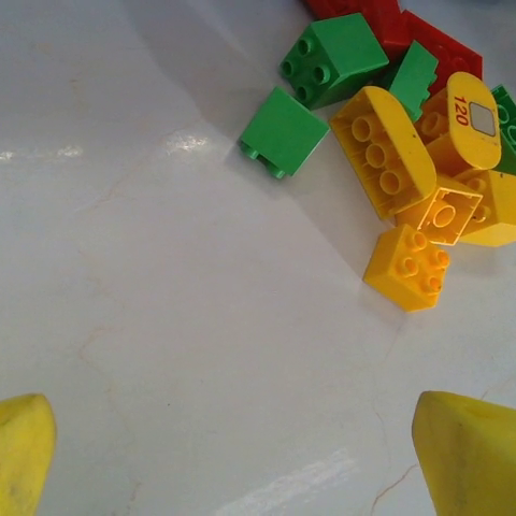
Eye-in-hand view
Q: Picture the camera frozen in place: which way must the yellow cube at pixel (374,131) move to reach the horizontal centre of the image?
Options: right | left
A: left
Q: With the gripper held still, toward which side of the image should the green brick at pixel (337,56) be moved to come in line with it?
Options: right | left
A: left
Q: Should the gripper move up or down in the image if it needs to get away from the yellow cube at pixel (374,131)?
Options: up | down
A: down
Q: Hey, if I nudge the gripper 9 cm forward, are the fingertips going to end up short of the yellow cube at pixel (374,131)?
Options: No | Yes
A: Yes
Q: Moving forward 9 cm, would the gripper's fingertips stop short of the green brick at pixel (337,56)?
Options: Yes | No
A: Yes
